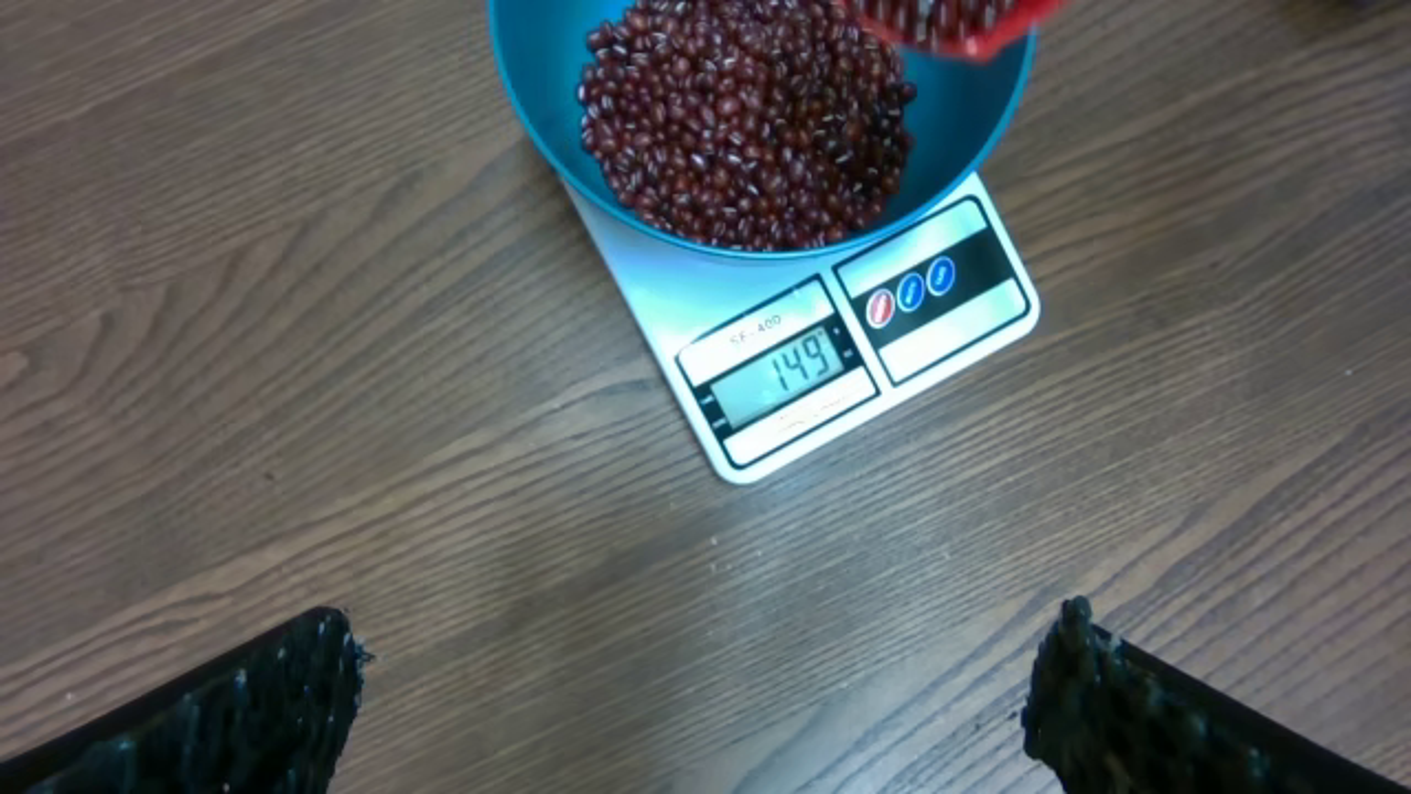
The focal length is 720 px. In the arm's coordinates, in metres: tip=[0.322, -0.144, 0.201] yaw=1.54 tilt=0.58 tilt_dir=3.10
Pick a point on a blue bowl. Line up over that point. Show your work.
Blue bowl: pixel (541, 91)
Spot straight below the gripper: (699, 539)
Offset right in the image ≈ -0.056 m
Offset up in the image ≈ 0.152 m
Image right, in the arm's axes = (cos(yaw), sin(yaw)) = (cos(1.54), sin(1.54)) = (0.031, 1.000)
Image up, in the arm's axes = (-sin(yaw), cos(yaw)) = (-1.000, 0.031)
Move = offset right × image right + offset up × image up = -0.056 × (0.031, 1.000) + 0.152 × (-1.000, 0.031) = (-0.154, -0.051) m
Target = tip + move = (0.322, -0.144) + (-0.154, -0.051) = (0.168, -0.195) m
Distance to move = √((-0.154)² + (-0.051)²) = 0.162 m
Lined up before moving (within 0.02 m)? 0.162 ≥ 0.02, so no
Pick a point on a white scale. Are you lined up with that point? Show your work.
White scale: pixel (849, 356)
Spot straight below the gripper: (699, 539)
Offset right in the image ≈ 0.060 m
Offset up in the image ≈ 0.075 m
Image right, in the arm's axes = (cos(yaw), sin(yaw)) = (cos(1.54), sin(1.54)) = (0.031, 1.000)
Image up, in the arm's axes = (-sin(yaw), cos(yaw)) = (-1.000, 0.031)
Move = offset right × image right + offset up × image up = 0.060 × (0.031, 1.000) + 0.075 × (-1.000, 0.031) = (-0.073, 0.062) m
Target = tip + move = (0.322, -0.144) + (-0.073, 0.062) = (0.249, -0.082) m
Distance to move = √((-0.073)² + 0.062²) = 0.096 m
Lined up (within 0.02 m)? 0.096 ≥ 0.02, so no
